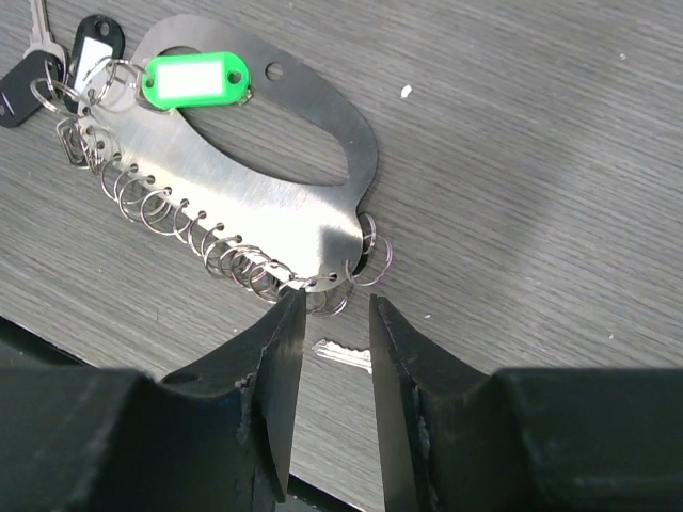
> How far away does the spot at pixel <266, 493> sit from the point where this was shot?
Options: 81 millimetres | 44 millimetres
81 millimetres
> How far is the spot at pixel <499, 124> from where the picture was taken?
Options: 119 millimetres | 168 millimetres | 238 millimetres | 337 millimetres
168 millimetres
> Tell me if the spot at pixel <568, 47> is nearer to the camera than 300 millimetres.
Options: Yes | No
Yes
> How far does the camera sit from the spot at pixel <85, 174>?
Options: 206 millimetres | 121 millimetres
206 millimetres
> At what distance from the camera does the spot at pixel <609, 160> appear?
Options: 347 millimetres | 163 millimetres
163 millimetres
